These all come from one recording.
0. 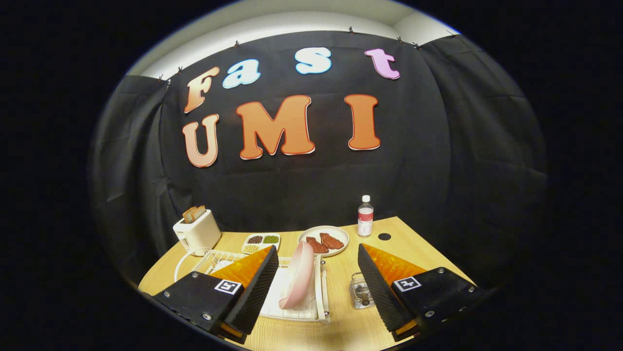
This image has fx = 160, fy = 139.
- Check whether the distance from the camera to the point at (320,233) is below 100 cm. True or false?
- True.
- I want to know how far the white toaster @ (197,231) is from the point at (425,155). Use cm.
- 107.1 cm.
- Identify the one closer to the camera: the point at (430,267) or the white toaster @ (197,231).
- The point at (430,267).
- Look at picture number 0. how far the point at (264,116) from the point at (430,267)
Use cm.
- 90.8 cm.
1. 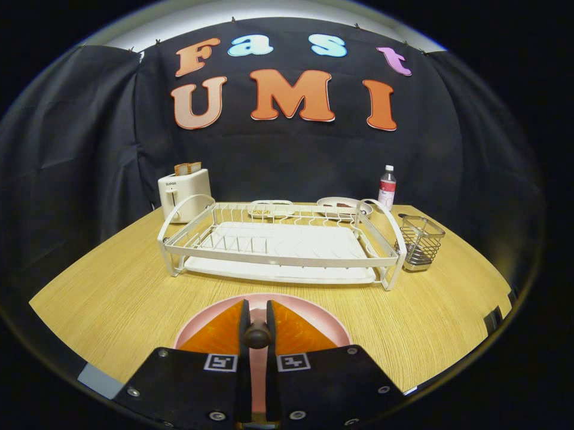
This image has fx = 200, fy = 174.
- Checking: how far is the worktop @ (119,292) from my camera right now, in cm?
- 21.9 cm.
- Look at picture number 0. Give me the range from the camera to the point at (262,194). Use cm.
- 72.3 cm.
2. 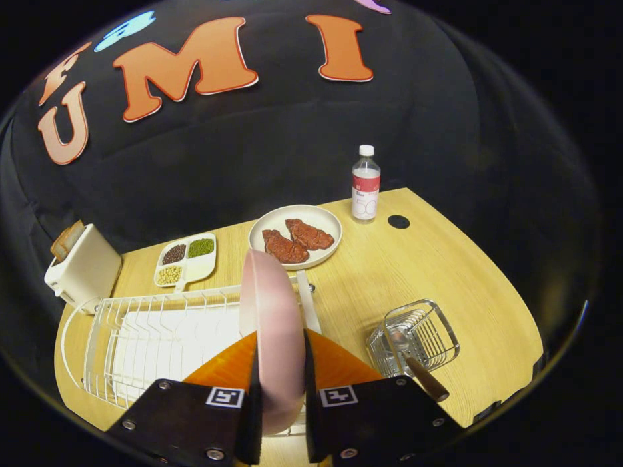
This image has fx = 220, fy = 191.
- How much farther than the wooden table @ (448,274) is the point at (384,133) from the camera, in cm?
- 19.1 cm.
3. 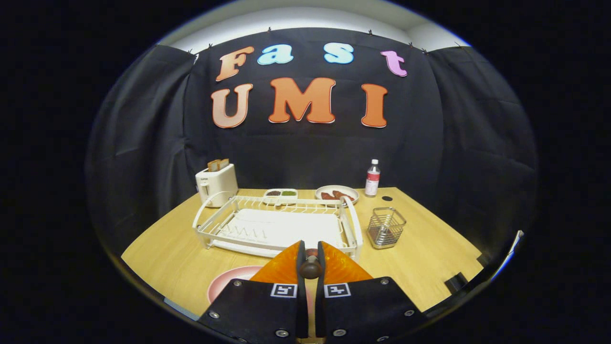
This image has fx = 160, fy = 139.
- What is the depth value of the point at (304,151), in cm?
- 80.8 cm.
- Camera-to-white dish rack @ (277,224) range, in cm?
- 45.0 cm.
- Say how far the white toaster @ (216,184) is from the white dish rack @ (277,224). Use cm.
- 28.7 cm.
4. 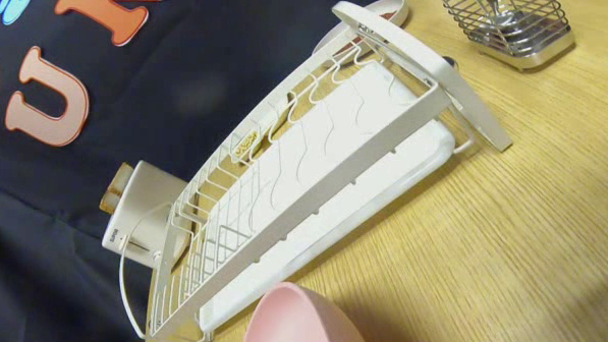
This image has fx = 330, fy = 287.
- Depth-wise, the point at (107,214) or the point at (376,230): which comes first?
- The point at (376,230).
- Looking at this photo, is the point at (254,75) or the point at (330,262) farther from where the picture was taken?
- The point at (254,75).
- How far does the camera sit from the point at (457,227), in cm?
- 19.4 cm.
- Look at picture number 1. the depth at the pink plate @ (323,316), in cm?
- 19.9 cm.
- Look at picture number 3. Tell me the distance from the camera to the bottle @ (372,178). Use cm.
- 65.9 cm.
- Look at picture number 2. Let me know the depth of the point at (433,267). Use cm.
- 37.7 cm.
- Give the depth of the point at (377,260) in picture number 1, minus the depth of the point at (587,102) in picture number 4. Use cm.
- 8.6 cm.
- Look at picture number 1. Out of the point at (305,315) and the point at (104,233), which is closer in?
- The point at (305,315).
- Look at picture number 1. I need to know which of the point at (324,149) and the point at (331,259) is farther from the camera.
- The point at (324,149).
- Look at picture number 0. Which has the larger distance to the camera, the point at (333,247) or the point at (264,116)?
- The point at (264,116).
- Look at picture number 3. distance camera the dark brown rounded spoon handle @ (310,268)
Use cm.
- 8.8 cm.
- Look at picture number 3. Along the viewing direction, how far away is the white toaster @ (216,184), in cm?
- 51.0 cm.
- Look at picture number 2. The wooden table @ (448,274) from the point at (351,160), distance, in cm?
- 42.1 cm.
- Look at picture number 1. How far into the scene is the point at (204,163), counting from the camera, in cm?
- 79.3 cm.
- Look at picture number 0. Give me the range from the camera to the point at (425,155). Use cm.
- 65.5 cm.
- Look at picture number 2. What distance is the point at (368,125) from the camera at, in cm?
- 52.1 cm.
